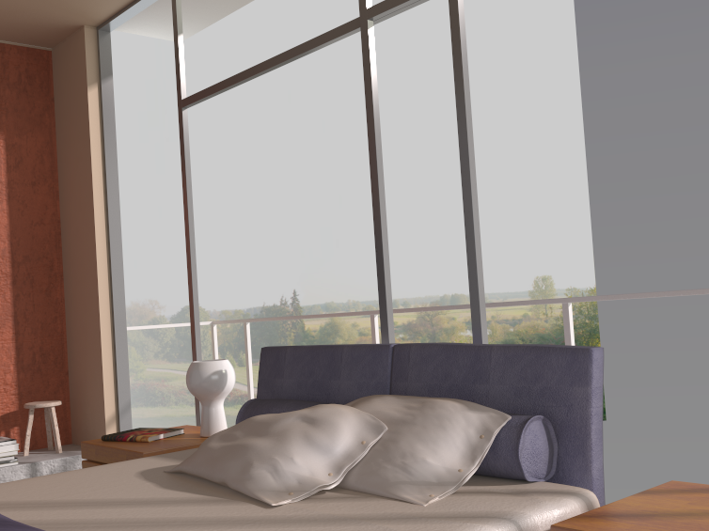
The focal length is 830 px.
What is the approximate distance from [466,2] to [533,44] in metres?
2.19

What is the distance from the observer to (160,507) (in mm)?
2346

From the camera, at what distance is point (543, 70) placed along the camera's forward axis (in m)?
23.1

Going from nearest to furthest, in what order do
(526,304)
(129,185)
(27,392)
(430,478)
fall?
(430,478)
(526,304)
(27,392)
(129,185)

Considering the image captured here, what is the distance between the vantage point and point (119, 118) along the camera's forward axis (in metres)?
22.7

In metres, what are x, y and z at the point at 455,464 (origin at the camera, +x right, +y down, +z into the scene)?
(0.28, 0.56, 2.33)

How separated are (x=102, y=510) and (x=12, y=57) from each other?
4553 millimetres

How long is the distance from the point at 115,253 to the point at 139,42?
18.6 meters

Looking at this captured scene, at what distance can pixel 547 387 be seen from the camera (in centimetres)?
248

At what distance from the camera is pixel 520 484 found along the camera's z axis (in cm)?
233

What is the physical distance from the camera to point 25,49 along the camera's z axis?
19.8ft

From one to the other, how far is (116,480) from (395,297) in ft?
65.3

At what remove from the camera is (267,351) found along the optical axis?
11.9ft

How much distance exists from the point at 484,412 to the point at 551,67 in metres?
22.1

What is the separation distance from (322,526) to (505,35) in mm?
22641

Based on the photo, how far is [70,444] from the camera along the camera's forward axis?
5997 mm

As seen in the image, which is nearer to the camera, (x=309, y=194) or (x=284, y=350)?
(x=284, y=350)

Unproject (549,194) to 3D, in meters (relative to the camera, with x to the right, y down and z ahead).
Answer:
(5.36, -1.96, 22.89)

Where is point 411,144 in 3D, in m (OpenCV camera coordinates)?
(1.56, -3.32, 22.88)

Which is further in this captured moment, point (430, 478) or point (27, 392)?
point (27, 392)

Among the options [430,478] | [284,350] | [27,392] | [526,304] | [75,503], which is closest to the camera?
[430,478]

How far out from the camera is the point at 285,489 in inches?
93.0

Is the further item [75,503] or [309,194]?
[309,194]
